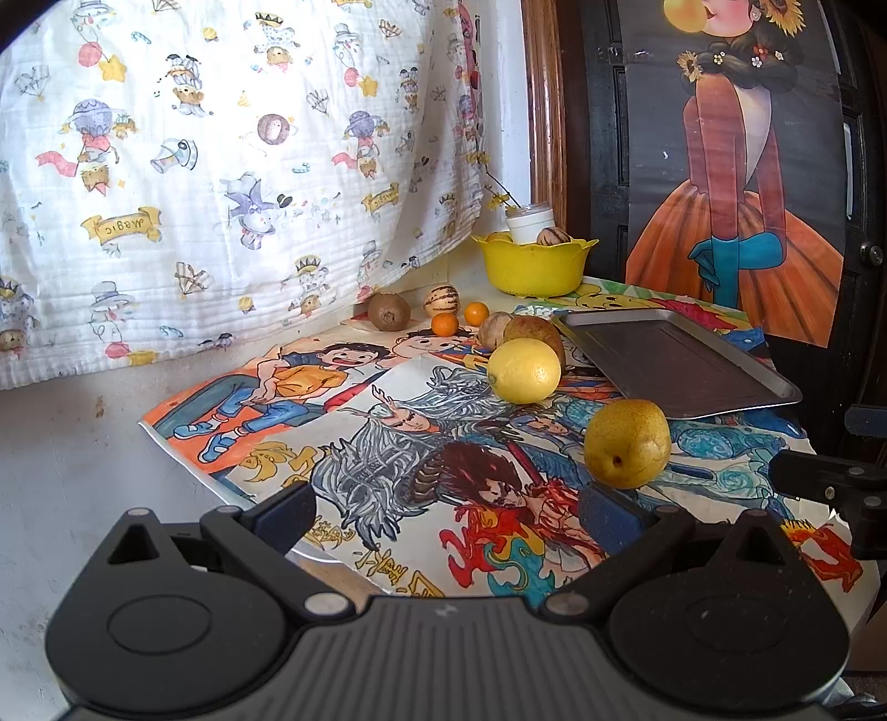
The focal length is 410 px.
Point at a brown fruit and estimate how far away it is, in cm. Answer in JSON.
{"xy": [525, 326], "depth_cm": 38.0}
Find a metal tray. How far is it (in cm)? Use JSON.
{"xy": [654, 354], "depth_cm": 42.7}
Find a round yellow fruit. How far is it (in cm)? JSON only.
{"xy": [626, 436], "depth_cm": 20.6}
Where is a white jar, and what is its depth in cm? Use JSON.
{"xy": [525, 221], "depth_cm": 62.0}
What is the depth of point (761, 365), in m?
0.349
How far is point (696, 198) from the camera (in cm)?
76.6
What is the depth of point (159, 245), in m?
0.267
